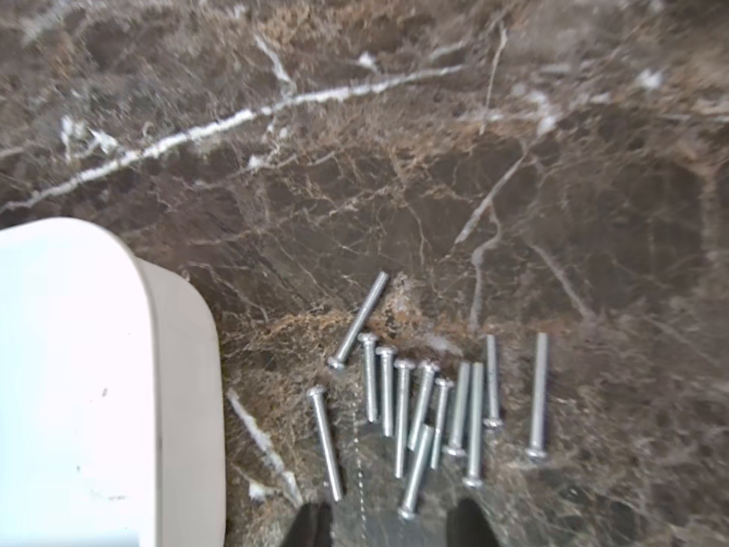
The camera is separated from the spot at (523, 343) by 8.0in.
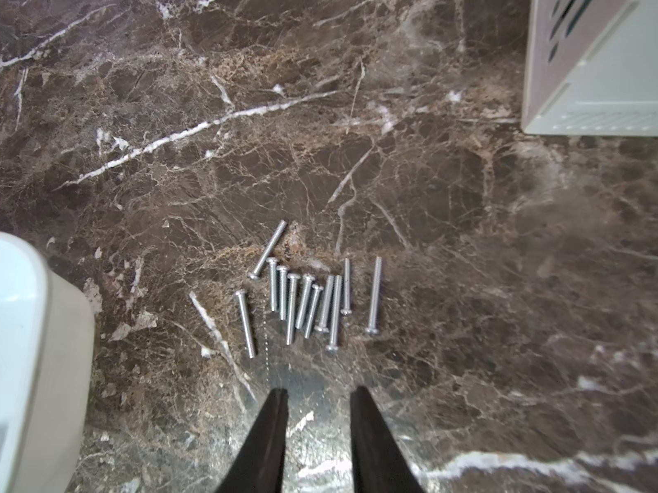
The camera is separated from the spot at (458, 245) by 6.6in.
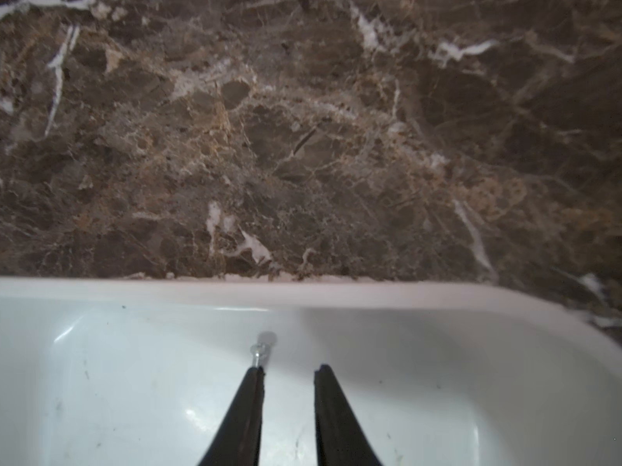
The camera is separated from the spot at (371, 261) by 5.3in.
